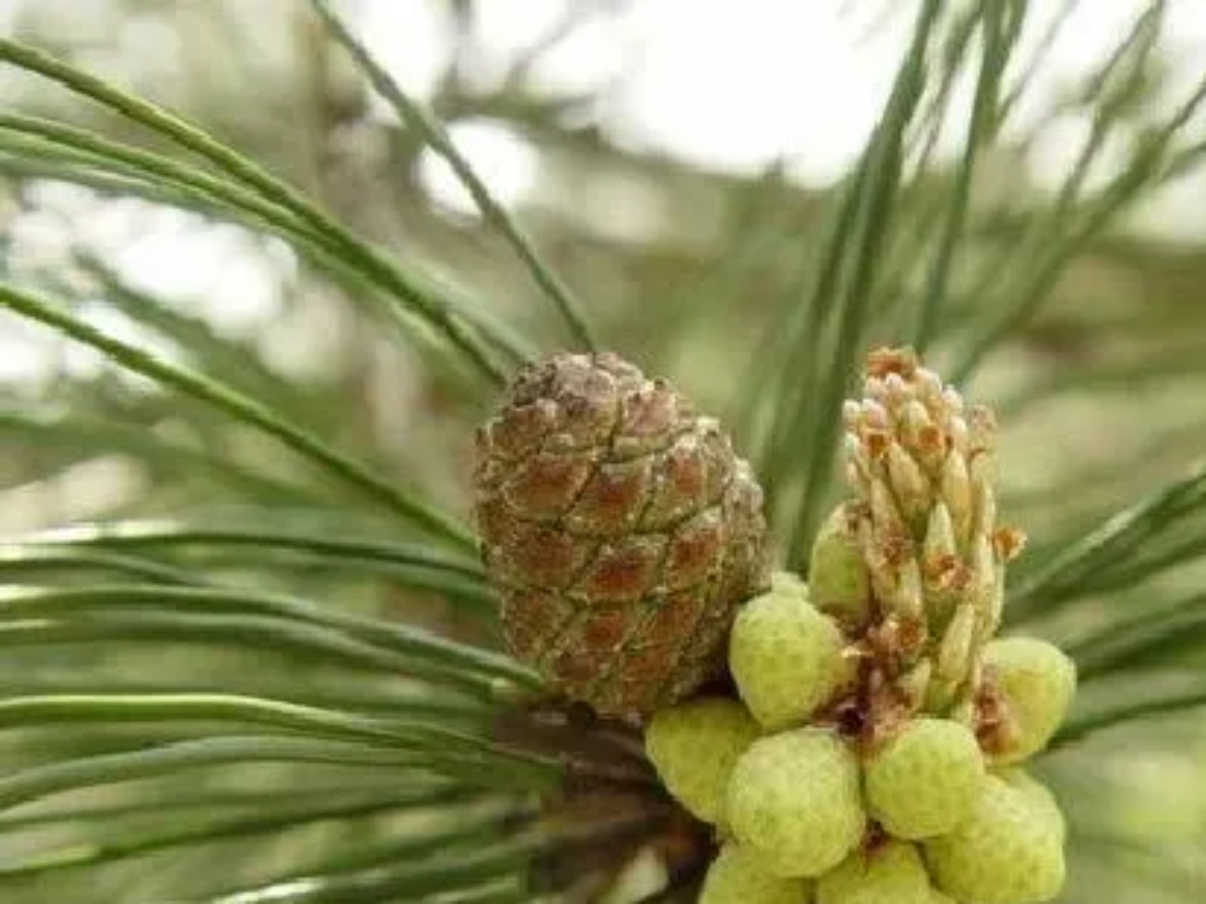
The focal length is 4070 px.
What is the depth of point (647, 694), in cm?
26.4
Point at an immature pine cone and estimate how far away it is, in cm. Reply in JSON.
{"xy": [614, 532], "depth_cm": 25.7}
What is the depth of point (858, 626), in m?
0.263
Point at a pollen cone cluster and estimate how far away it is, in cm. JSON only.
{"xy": [875, 726], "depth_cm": 25.7}
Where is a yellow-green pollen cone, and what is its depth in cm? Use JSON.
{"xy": [796, 802], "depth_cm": 25.2}
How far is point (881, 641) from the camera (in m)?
0.258
